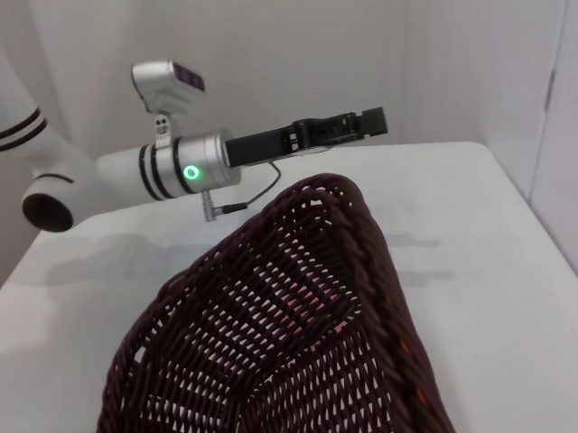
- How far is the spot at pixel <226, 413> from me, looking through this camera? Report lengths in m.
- About 0.487 m.
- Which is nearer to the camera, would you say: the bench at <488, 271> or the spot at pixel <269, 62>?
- The bench at <488, 271>.
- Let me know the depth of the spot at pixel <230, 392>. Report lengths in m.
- About 0.492 m.
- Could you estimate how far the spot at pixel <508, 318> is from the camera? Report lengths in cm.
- About 56.5 cm.
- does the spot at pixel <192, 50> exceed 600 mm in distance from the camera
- Yes.
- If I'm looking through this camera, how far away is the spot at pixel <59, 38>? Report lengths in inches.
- About 43.9 in.
